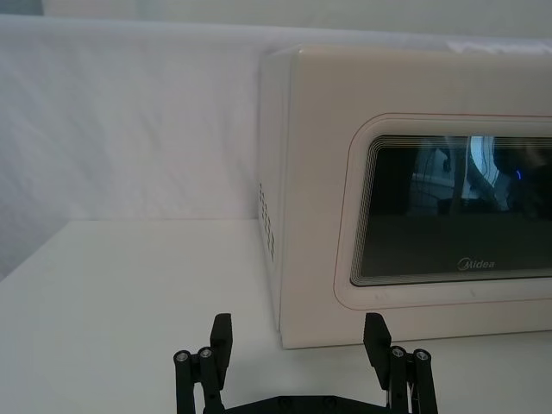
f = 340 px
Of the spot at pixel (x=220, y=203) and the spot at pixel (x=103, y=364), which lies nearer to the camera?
spot at pixel (x=103, y=364)
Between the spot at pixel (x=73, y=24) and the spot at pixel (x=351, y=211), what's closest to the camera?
spot at pixel (x=351, y=211)
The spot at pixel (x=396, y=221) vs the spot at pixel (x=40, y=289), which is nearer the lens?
spot at pixel (x=396, y=221)
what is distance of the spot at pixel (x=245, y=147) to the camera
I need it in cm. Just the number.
51.7
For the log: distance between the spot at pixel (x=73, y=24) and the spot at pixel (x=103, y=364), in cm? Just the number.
40.9
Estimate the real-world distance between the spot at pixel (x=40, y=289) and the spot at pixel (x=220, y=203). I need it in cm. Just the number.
26.2
